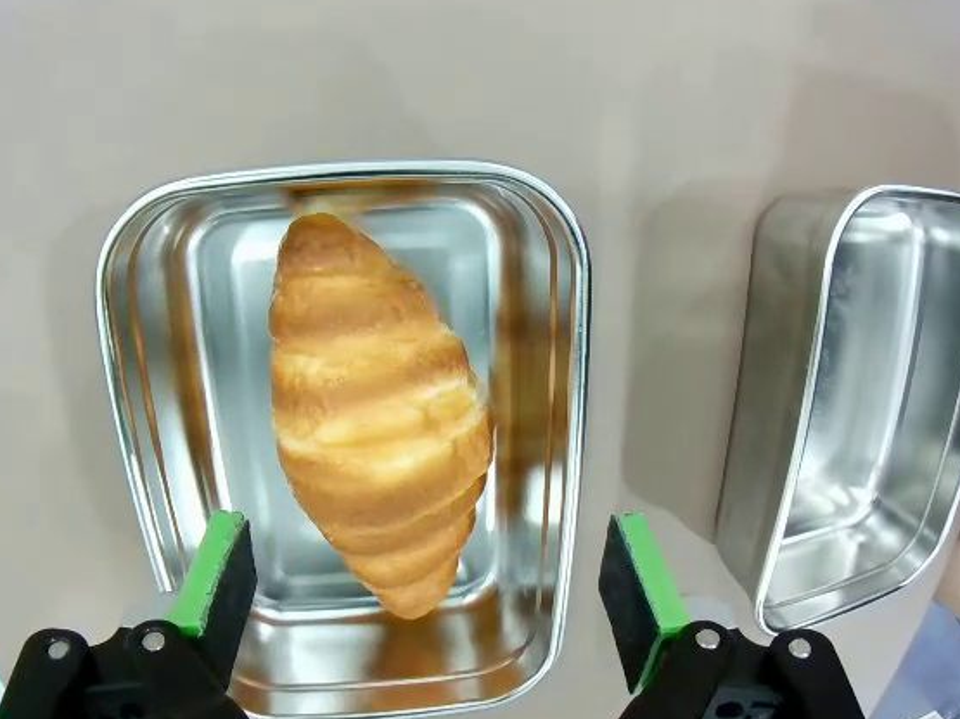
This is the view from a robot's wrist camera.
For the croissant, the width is 65 millimeters.
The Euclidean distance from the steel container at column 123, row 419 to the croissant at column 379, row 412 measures 71 millimeters.
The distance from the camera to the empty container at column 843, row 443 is 260 millimeters.
